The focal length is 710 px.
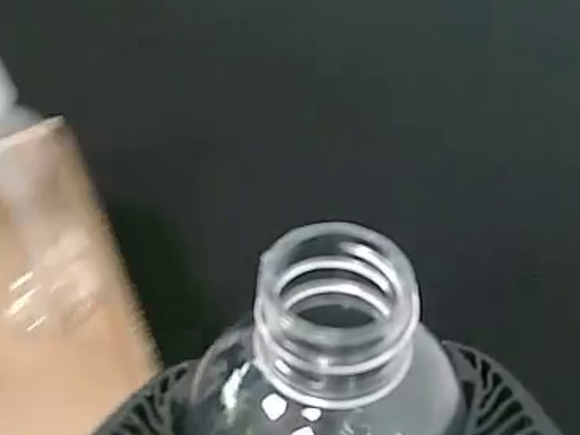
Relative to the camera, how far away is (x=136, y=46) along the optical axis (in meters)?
0.364

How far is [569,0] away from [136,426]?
1.236 ft

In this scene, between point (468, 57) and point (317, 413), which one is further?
point (468, 57)

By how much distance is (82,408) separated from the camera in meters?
0.261

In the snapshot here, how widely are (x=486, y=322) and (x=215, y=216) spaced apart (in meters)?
0.124

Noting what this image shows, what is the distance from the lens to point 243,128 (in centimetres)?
34.0

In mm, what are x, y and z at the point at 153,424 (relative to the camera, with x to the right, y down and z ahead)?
(-20, 31, 110)

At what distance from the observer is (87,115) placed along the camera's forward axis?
0.339m

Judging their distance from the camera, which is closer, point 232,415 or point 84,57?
point 232,415

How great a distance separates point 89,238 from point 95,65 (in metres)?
0.115

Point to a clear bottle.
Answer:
(334, 330)

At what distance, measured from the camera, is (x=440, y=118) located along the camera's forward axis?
1.144 ft

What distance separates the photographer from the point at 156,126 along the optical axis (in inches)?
13.31

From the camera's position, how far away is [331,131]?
1.119 ft

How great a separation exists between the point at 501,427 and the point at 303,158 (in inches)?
9.43

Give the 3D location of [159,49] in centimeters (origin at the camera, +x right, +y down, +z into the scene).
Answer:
(-6.3, -8.2, 36.4)

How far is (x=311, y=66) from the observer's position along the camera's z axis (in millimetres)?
363
